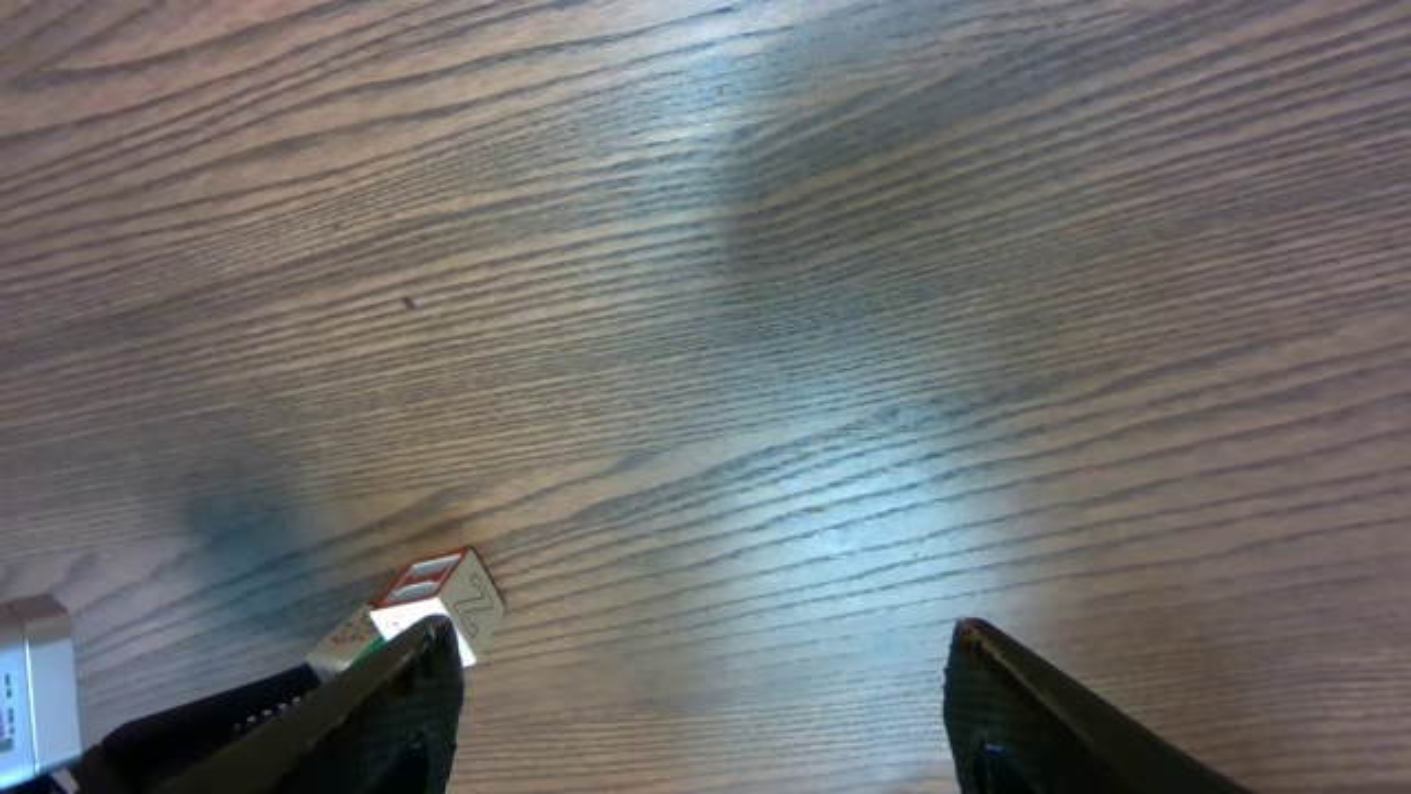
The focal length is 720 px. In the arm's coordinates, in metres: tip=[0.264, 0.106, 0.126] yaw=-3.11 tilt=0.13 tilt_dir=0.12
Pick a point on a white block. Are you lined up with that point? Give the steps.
White block: pixel (444, 585)
Spot straight below the gripper: (758, 322)
Offset right in the picture ≈ -0.106 m
Offset up in the picture ≈ -0.096 m
Picture right, in the arm's axes = (cos(yaw), sin(yaw)) = (cos(-3.11), sin(-3.11)) = (-1.000, -0.032)
Picture up, in the arm's axes = (-sin(yaw), cos(yaw)) = (0.032, -1.000)
Move = offset right · picture right + offset up · picture up = -0.106 · (-1.000, -0.032) + (-0.096) · (0.032, -1.000) = (0.103, 0.099) m
Target = tip + move = (0.264, 0.106) + (0.103, 0.099) = (0.367, 0.205) m
Distance to move = √(0.103² + 0.099²) = 0.143 m
Lined up (within 0.02 m)? 0.143 ≥ 0.02, so no
